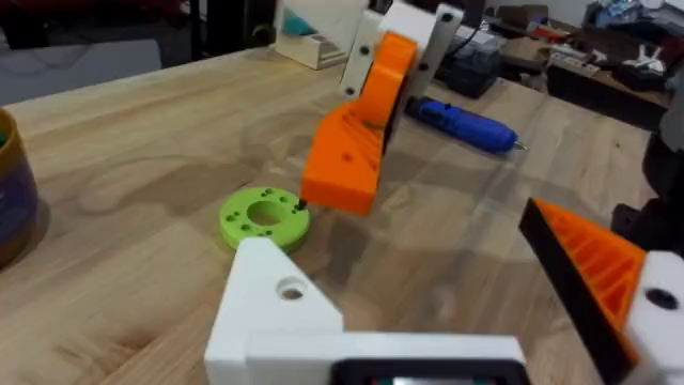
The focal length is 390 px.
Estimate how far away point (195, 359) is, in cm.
28.1
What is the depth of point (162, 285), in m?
0.33
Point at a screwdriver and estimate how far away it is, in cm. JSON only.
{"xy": [473, 128], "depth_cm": 60.3}
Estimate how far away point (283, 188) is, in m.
0.46
